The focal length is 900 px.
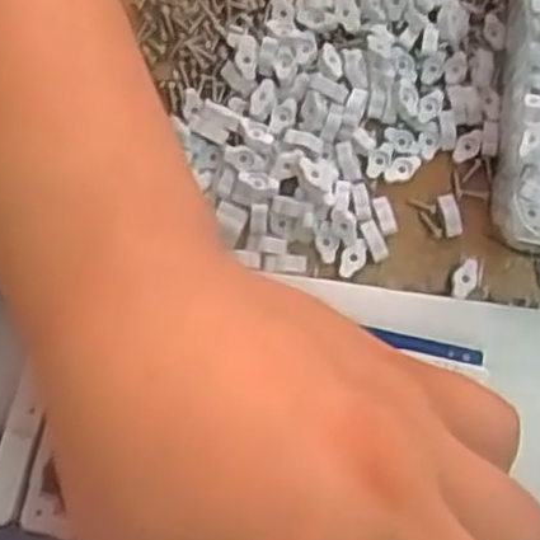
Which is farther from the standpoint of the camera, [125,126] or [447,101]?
[447,101]

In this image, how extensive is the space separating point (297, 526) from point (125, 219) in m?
0.08

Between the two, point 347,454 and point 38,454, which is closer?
point 347,454

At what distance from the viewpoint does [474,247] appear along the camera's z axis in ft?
0.99

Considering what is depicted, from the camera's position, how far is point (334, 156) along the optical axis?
29.9 cm

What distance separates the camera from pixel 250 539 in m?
0.20

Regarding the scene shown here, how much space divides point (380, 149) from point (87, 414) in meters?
0.14

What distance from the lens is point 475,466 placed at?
0.22 meters

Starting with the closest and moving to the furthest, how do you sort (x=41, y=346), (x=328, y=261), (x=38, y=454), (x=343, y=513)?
(x=343, y=513), (x=41, y=346), (x=38, y=454), (x=328, y=261)

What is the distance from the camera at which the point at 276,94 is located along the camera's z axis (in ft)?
0.98

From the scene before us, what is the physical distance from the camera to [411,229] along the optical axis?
0.30 m

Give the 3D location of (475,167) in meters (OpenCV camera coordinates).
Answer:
(0.071, -0.035, 0.302)

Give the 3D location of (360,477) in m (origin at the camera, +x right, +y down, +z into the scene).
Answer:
(0.020, 0.044, 0.205)

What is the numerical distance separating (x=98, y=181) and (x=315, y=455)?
0.08 metres

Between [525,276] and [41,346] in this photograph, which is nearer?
[41,346]

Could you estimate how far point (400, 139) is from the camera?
11.86 inches

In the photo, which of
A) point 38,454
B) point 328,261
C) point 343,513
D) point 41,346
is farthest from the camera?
point 328,261

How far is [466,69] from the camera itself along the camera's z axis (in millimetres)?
303

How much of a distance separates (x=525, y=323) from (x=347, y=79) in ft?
0.32

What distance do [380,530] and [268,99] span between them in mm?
148

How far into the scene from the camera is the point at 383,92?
0.30 metres

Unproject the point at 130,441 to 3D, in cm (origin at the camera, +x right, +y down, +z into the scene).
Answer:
(-3.1, 3.7, 21.2)
